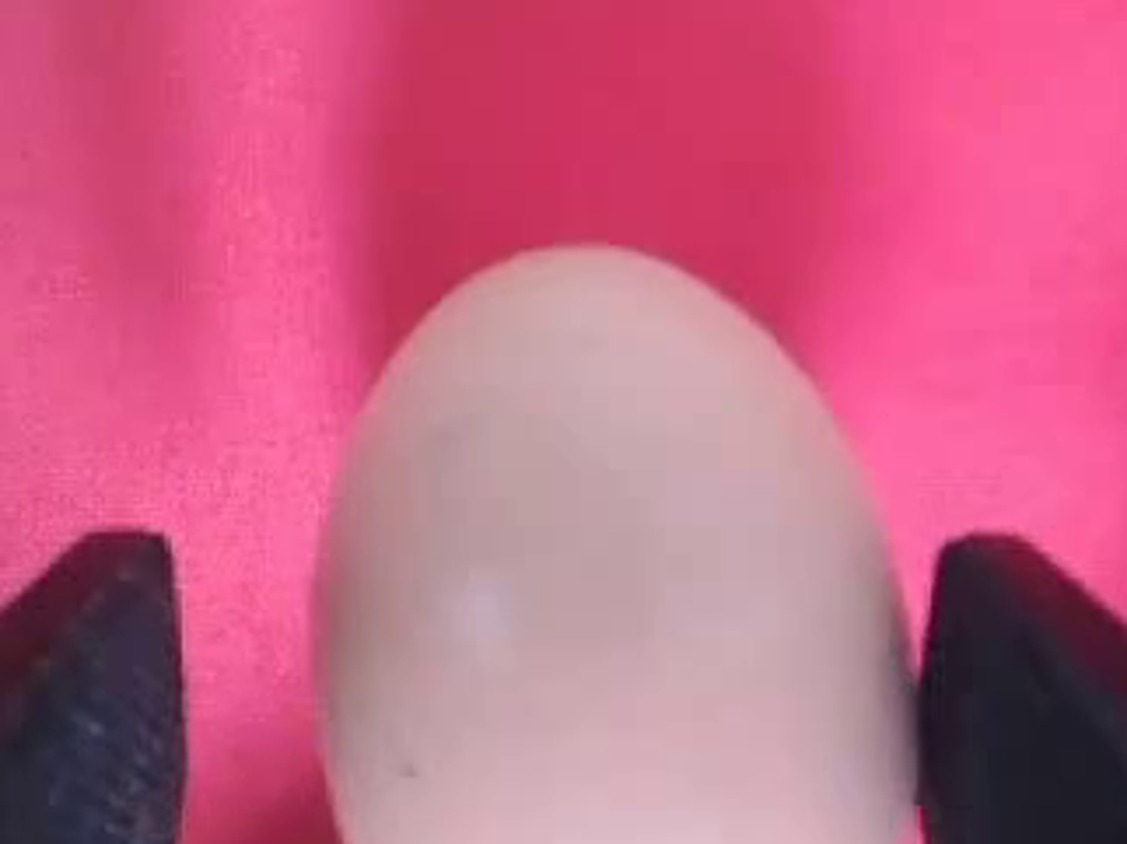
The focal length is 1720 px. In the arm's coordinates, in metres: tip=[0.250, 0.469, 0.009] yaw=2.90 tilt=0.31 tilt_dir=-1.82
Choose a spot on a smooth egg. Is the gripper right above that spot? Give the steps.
Smooth egg: at (610, 663)
Spot straight below the gripper: (568, 661)
Gap right in the picture: about 0.002 m
Gap up in the picture: about 0.005 m
Picture right, in the arm's axes = (cos(yaw), sin(yaw)) = (cos(2.90), sin(2.90)) = (-0.971, 0.239)
Picture up, in the arm's axes = (-sin(yaw), cos(yaw)) = (-0.239, -0.971)
Move = gap right * picture right + gap up * picture up = 0.002 * (-0.971, 0.239) + 0.005 * (-0.239, -0.971) = (-0.003, -0.004) m
New position = tip + move = (0.250, 0.469) + (-0.003, -0.004) = (0.247, 0.465) m
Distance to move = sqrt((-0.003)^2 + (-0.004)^2) = 0.005 m
Lined up (within 0.02 m)? 0.005 < 0.02, so yes
